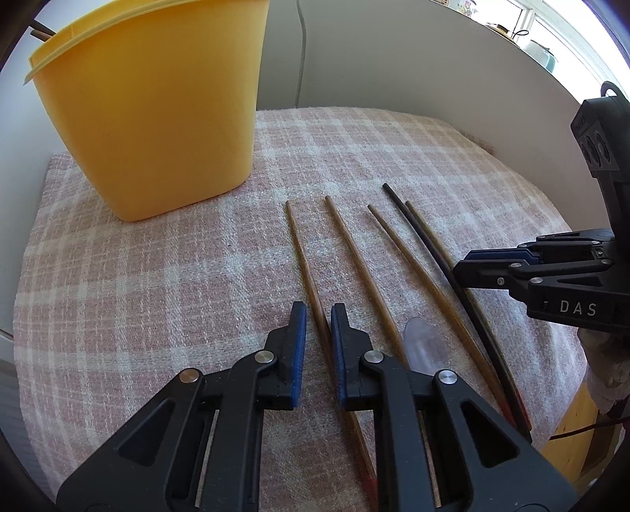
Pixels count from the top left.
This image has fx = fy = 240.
Where in the image do you see a yellow tub, and how far from the camera (in inches)? It may not be in the frame, in which case answer 'not visible'. 152,114, 3.2 inches
please estimate depth for the point at 207,280 roughly 5.0 inches
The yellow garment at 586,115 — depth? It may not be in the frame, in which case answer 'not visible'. not visible
